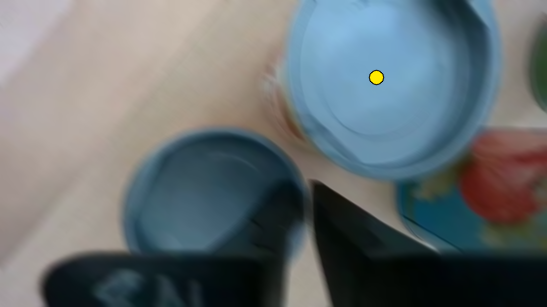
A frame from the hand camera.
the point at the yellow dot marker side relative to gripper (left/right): right
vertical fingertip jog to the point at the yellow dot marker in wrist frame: up by 4.8 cm
